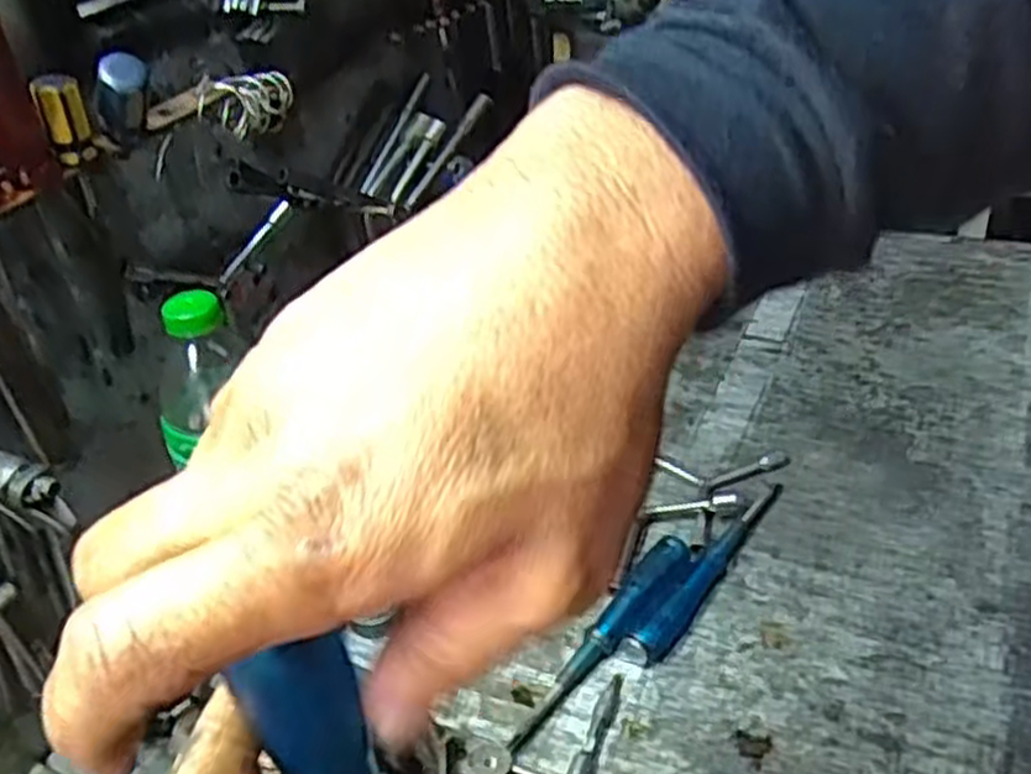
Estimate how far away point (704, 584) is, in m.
0.657
